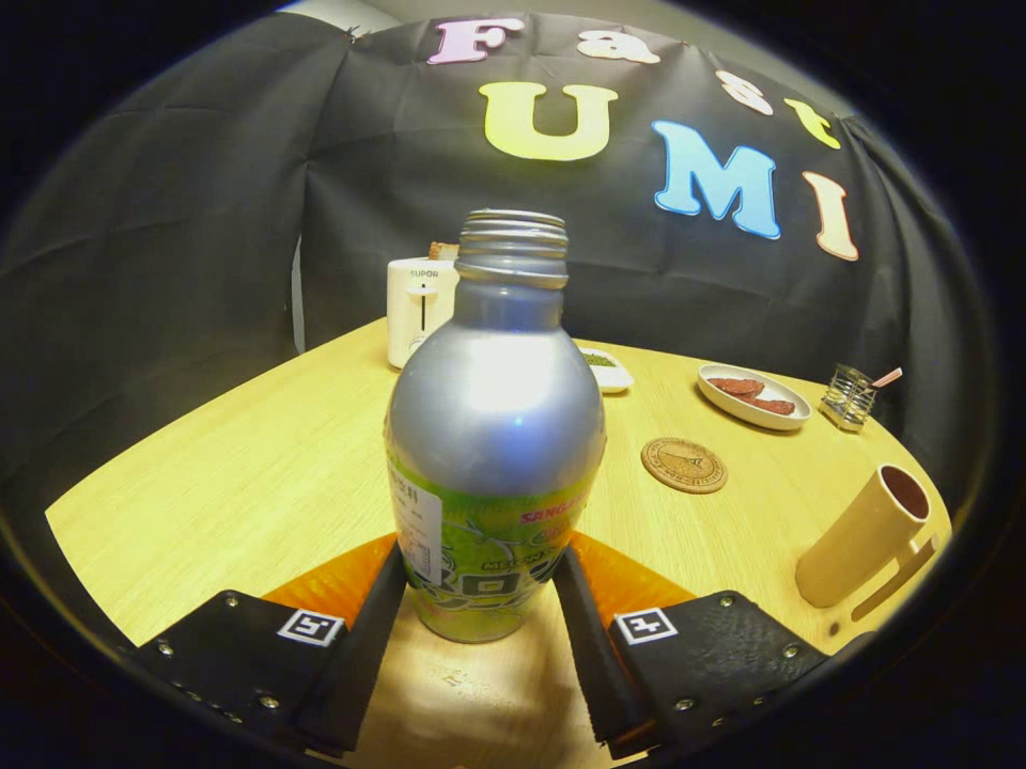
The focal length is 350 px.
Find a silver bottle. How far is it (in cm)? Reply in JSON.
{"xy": [493, 427], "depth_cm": 7.6}
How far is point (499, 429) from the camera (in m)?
0.076
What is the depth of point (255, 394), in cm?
35.7
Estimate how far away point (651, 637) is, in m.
0.059
